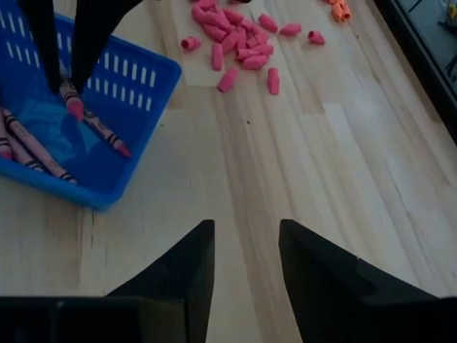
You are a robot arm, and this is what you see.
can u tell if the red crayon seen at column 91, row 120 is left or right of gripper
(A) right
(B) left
B
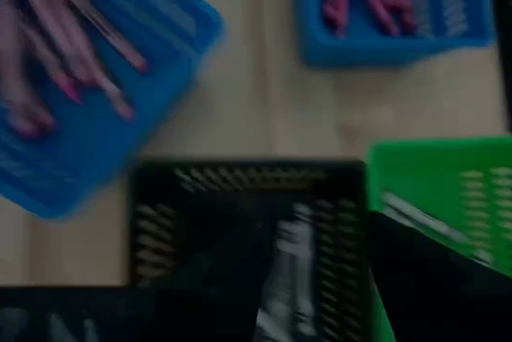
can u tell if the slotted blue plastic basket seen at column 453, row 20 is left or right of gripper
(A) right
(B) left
A
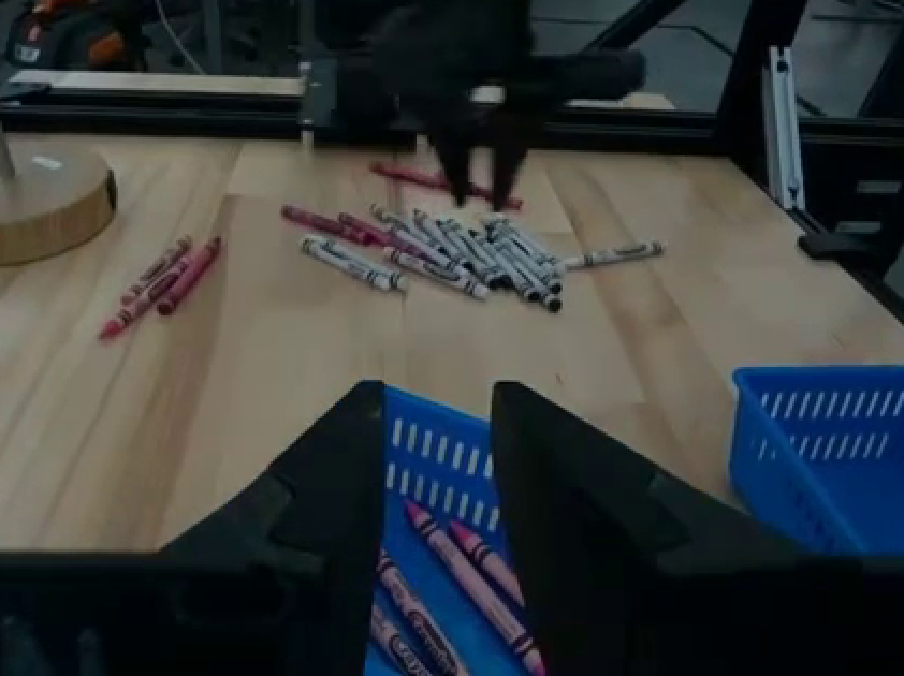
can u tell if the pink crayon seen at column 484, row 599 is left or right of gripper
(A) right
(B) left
A
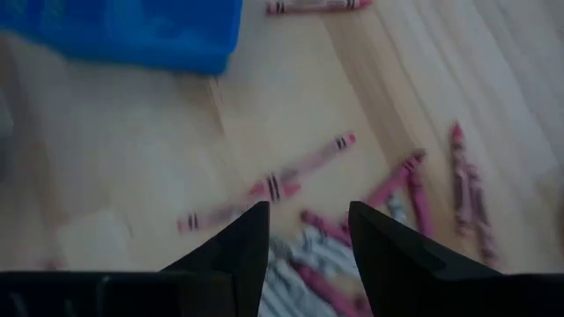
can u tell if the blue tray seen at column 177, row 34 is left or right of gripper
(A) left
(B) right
A
